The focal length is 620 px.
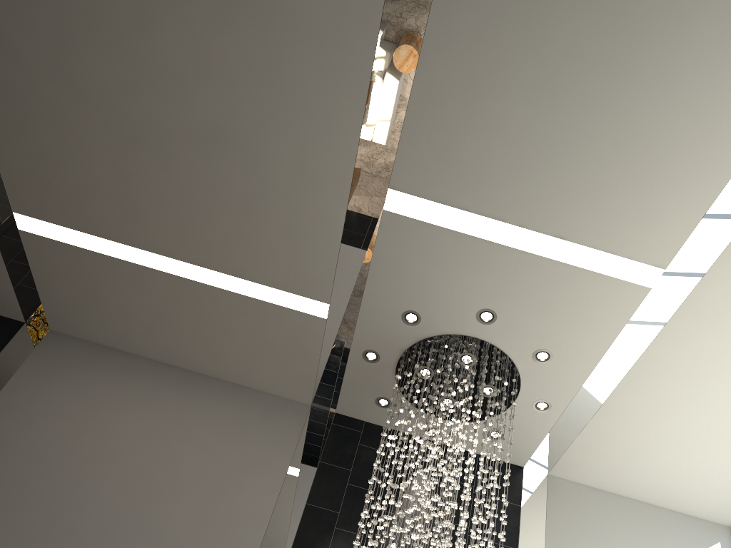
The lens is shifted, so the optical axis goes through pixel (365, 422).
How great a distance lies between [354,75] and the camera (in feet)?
14.3

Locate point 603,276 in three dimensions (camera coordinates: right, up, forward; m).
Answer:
(1.99, 1.22, 5.14)

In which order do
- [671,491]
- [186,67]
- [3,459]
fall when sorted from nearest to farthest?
[186,67]
[3,459]
[671,491]

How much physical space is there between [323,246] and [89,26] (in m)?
2.33

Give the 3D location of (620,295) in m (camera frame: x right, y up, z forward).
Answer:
(2.18, 1.08, 5.25)

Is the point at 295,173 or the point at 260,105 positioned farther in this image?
the point at 295,173

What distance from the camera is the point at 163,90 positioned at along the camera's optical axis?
4728mm

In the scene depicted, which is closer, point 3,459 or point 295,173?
point 295,173

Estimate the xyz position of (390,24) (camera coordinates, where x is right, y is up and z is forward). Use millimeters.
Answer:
(167, 2617, 4054)

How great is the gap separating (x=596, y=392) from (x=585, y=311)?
104 cm

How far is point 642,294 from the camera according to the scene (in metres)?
5.19

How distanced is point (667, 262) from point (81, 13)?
4.78 m

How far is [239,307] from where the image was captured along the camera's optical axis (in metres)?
6.32

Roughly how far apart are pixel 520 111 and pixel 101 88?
323cm

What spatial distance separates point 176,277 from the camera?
20.3 ft

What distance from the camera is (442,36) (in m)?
4.04

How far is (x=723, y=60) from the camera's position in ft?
12.5

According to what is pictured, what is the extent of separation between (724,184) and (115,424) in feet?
19.6

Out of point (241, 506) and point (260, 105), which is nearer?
point (260, 105)

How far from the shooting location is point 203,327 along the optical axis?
6.67 metres

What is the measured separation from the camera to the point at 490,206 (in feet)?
16.0

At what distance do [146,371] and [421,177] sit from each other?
402 cm

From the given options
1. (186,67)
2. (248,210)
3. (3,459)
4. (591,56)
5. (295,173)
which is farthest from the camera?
(3,459)
